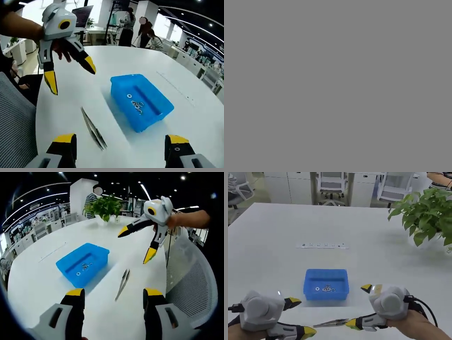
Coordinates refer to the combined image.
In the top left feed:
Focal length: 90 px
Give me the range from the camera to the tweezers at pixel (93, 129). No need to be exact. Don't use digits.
Nineteen centimetres
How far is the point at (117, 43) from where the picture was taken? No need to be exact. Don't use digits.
Two hundred thirty centimetres
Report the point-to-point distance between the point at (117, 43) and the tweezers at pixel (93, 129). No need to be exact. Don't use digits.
Two hundred forty-two centimetres
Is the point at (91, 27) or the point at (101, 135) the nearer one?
The point at (101, 135)
